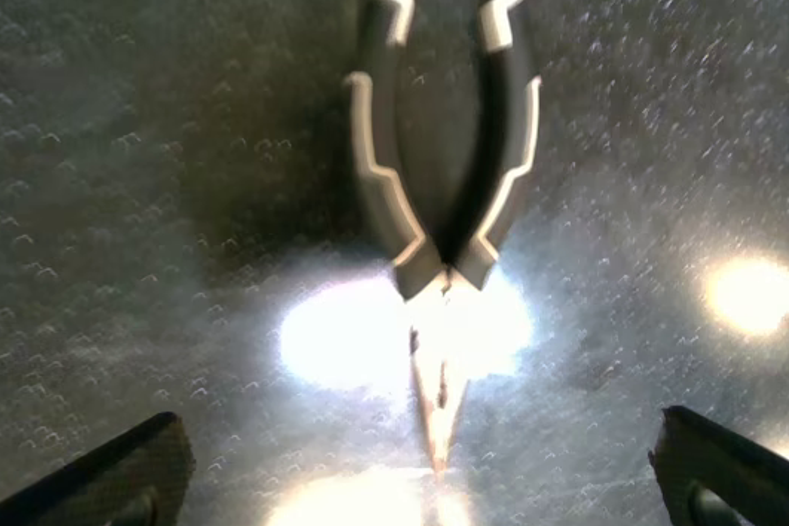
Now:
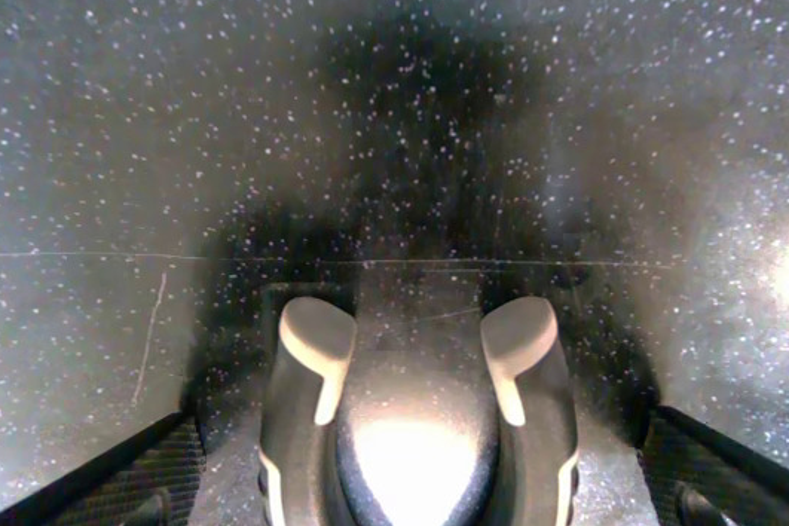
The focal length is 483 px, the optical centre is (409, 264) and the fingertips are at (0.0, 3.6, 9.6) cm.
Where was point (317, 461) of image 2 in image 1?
[397, 86]
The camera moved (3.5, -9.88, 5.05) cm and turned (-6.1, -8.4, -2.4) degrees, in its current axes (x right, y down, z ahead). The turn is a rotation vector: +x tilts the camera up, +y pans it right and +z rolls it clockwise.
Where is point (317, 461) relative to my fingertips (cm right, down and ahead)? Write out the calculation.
Match in image 1: (397, 86)
Lens distortion: small
Without the rotation = (397, 86) rotated by (6.1, 8.4, 2.4) degrees = (478, 24)
Parallax in y = 24 − 461 = -437 px
Pixels from centre = 24 − 264 = -240 px
Depth = (focal length × move down − pixels from centre × move ahead) ÷ parallax = (483 × (-9.88) − (-240) × 5.05) ÷ (-437) = (-4772.04 − (-1212)) ÷ (-437) = -3560.04 ÷ (-437) = 8.1 cm
Right of the camera = (x − centre x) × depth ÷ focal length = (317 − 409) × 8.1 ÷ 483 = -1.5 cm
Down from the camera = (y − centre y) × depth ÷ focal length = (461 − 264) × 8.1 ÷ 483 = 3.3 cm
Offset = (right, down, depth) − fingertips = (-1.5, 3.3, 8.1) − (0.0, 3.6, 9.6) = (-1.5, -0.3, -1.5) cm
Would the fingertips close on that exact spot? yes
